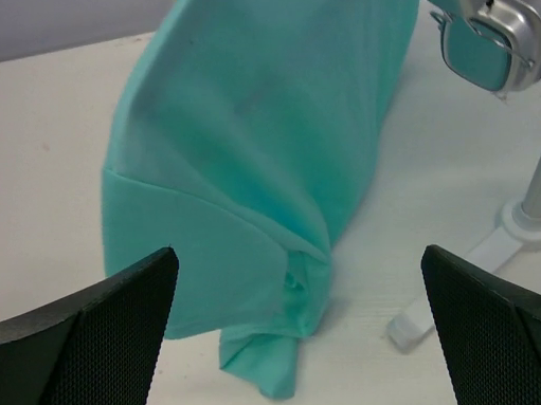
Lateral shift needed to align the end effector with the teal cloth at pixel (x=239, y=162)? 43 millimetres left
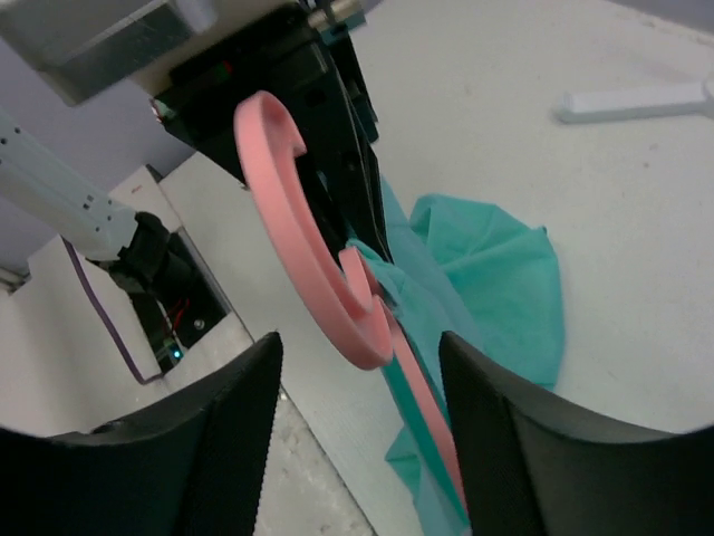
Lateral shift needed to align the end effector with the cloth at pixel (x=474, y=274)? 120 millimetres right
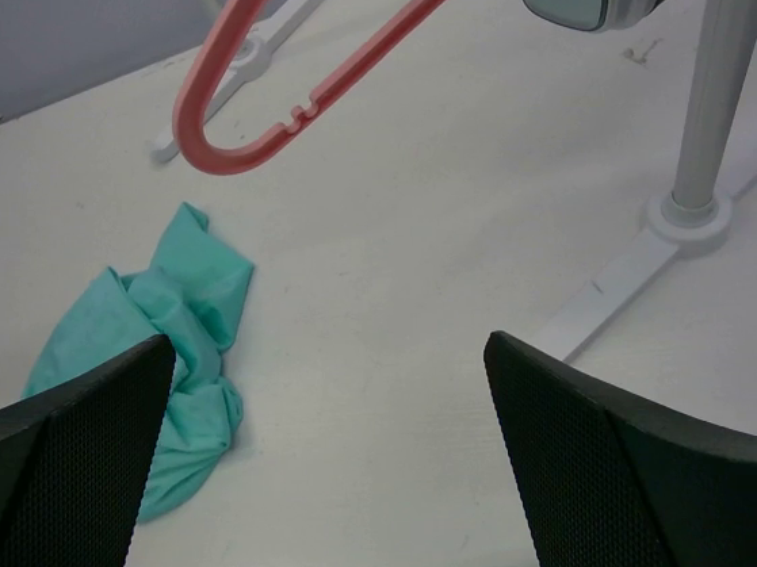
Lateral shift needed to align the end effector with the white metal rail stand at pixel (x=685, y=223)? 262 millimetres right
